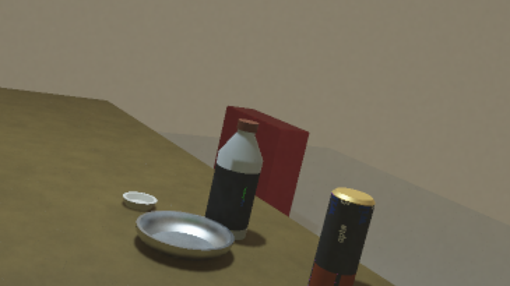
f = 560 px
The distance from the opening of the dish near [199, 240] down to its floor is 22 millimetres.
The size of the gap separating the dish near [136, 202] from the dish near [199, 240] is 59 millimetres.
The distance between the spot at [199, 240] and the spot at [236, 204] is 75 millimetres.
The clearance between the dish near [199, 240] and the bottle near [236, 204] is 8 millimetres.
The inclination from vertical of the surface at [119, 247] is 90 degrees.
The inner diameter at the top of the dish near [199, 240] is 123 millimetres.
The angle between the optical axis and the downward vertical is 80 degrees.
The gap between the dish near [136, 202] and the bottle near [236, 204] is 81 millimetres.
